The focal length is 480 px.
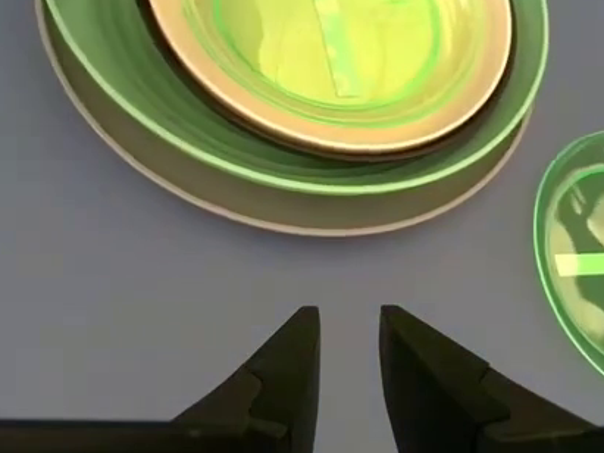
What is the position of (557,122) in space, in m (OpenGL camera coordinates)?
(0.153, 0.062, -0.285)

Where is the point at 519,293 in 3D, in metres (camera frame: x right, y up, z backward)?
(0.112, -0.034, -0.242)

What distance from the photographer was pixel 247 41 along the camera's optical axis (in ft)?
0.75

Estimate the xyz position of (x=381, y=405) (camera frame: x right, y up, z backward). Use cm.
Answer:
(3.5, -8.0, -20.9)

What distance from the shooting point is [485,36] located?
249mm

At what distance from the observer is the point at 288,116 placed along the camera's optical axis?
20.8cm

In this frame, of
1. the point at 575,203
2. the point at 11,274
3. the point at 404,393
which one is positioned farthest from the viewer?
the point at 575,203

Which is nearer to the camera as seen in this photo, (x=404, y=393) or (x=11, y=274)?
(x=404, y=393)

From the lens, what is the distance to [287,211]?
20.5 centimetres

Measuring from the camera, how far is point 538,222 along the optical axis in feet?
0.84

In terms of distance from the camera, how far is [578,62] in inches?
11.97

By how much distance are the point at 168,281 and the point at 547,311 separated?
18.9 centimetres

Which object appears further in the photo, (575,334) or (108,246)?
(575,334)

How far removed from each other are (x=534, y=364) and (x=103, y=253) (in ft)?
0.69

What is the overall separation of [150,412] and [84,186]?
102 millimetres

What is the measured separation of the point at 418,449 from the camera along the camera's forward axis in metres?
0.08

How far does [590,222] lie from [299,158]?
17.3 cm

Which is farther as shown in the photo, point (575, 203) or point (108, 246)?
point (575, 203)

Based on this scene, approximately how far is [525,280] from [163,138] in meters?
0.19

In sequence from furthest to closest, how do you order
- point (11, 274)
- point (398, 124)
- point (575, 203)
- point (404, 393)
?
1. point (575, 203)
2. point (398, 124)
3. point (11, 274)
4. point (404, 393)

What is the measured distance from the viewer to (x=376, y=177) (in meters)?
0.21

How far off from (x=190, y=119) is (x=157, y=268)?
6.5 cm

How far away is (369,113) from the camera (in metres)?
0.22
